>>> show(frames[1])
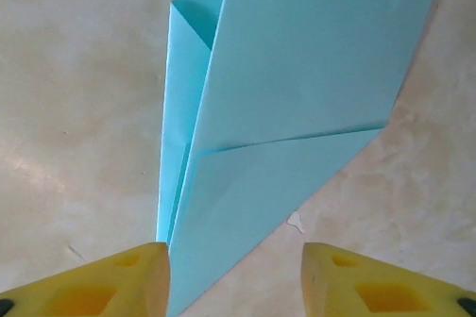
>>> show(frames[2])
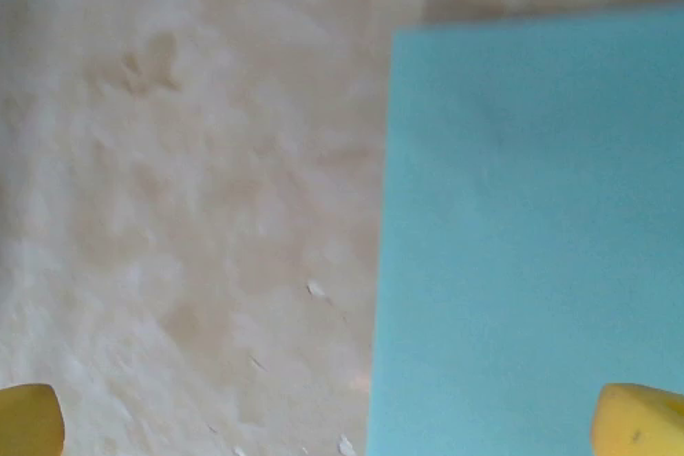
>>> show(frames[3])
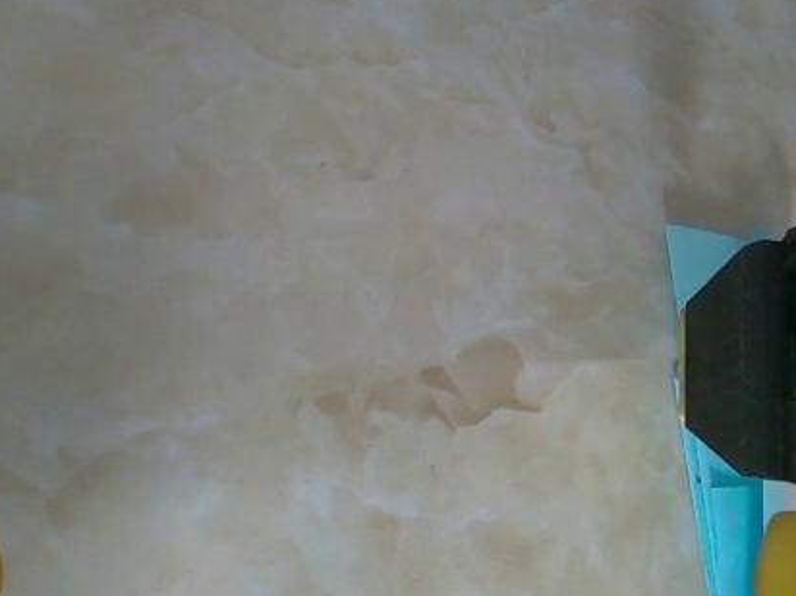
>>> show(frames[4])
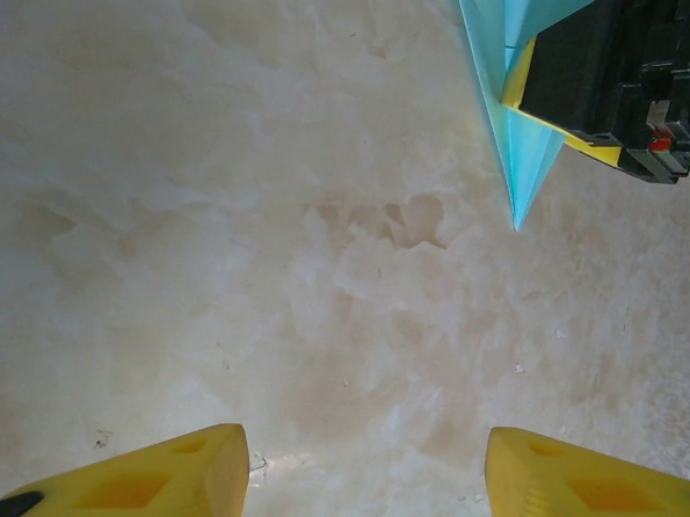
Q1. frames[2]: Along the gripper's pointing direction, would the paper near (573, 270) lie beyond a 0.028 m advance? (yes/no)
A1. Yes

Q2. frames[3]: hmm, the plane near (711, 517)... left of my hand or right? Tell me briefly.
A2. The answer is right.

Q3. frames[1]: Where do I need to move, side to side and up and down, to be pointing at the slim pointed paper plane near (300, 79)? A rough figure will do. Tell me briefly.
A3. The move is 0.02 m right and 0.03 m up.

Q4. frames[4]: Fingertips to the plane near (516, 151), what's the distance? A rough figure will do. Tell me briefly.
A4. roughly 0.21 m

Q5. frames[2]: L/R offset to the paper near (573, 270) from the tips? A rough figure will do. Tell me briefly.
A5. Maybe 0.06 m right.

